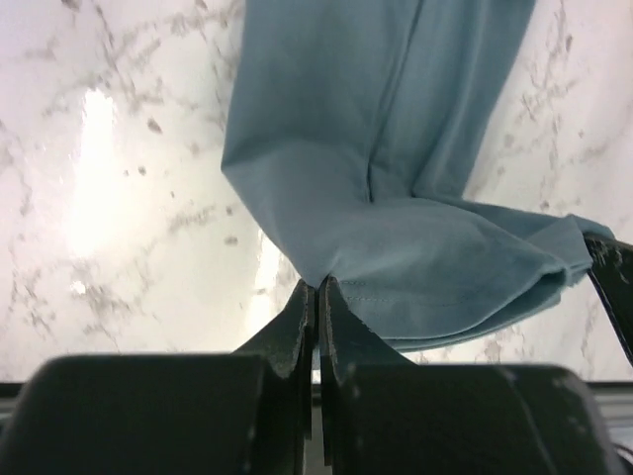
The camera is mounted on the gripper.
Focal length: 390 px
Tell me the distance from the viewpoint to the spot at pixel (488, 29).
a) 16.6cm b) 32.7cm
b) 32.7cm
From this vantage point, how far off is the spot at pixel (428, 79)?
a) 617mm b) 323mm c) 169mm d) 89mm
b) 323mm
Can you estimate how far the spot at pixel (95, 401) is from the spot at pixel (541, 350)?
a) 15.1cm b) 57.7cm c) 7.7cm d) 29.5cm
b) 57.7cm
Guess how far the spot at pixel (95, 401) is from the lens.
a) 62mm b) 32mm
b) 32mm
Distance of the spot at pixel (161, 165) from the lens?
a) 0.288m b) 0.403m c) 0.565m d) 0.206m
a) 0.288m
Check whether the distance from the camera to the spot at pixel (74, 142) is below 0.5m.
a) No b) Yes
b) Yes
